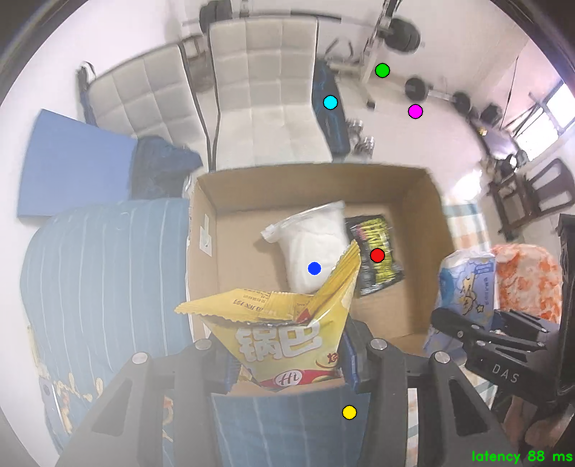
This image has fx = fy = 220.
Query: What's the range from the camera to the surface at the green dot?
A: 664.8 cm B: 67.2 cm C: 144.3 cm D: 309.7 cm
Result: C
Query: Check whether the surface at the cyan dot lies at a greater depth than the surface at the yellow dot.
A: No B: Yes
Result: B
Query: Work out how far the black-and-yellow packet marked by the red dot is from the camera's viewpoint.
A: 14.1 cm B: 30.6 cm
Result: B
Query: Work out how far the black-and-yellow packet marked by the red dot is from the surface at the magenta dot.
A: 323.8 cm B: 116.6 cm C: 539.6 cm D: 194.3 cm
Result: D
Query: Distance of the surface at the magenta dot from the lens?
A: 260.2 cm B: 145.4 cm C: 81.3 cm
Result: B
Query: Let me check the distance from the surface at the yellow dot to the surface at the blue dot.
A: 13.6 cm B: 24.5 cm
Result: B
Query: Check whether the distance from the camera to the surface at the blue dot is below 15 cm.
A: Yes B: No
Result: B
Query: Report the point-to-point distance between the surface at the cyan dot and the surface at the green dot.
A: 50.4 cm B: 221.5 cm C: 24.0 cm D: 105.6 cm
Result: D
